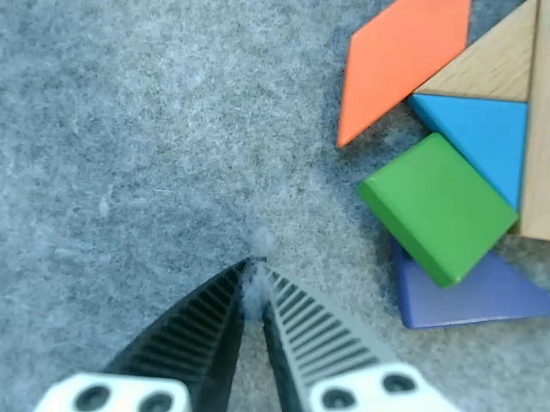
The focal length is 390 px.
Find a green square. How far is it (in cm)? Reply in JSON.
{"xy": [445, 215], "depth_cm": 11.1}
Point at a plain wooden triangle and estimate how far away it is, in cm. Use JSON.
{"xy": [491, 69], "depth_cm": 12.3}
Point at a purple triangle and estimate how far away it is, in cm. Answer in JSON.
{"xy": [495, 292], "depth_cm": 11.5}
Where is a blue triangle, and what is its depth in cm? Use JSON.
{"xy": [485, 129], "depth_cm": 11.9}
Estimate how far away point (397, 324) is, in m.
0.127
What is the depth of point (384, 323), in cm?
12.7
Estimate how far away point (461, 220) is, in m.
0.111
